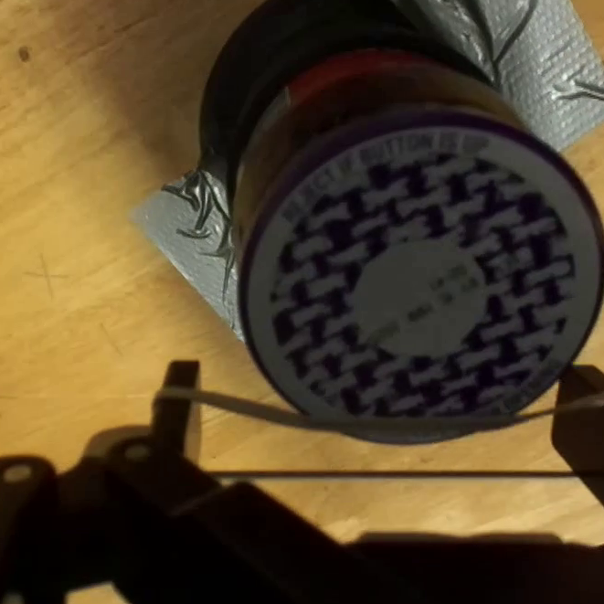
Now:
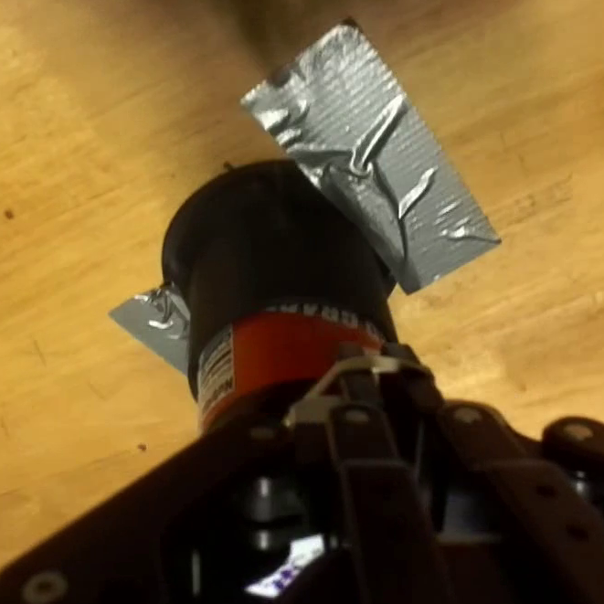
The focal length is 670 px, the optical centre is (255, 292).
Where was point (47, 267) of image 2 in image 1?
[63, 136]
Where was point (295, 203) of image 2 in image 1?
[366, 9]
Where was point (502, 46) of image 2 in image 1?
out of view
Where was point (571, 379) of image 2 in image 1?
out of view
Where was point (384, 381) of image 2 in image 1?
on the gripper
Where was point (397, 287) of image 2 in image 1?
hidden
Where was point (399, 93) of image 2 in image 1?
out of view
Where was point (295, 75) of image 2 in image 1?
out of view
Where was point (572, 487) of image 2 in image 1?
on the gripper
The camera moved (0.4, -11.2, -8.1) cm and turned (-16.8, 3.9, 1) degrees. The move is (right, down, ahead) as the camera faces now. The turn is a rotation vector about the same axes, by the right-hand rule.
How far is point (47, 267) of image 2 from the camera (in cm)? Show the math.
Match in image 1: (63, 136)
Lens distortion: small
Corrected for the turn = (63, 136) rotated by (16.8, -3.9, -1) degrees = (-20, -96)
Shift in y = -96 − 267 = -363 px
Pixels from centre = -96 − 292 = -388 px
Depth = (focal length × move down − pixels from centre × move ahead) / shift = (670 × (-11.2) − (-388) × (-8.1)) / (-363) = (-7504 − 3142.8) / (-363) = -10646.8 / (-363) = 29.3 cm
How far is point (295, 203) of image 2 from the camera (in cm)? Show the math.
Match in image 1: (366, 9)
Lens distortion: small
Corrected for the turn = (366, 9) rotated by (16.8, -3.9, -1) degrees = (329, -262)
Shift in y = -262 − 203 = -465 px
Pixels from centre = -262 − 292 = -554 px
Depth = (focal length × move down − pixels from centre × move ahead) / shift = (670 × (-11.2) − (-554) × (-8.1)) / (-465) = (-7504 − 4487.4) / (-465) = -11991.4 / (-465) = 25.8 cm
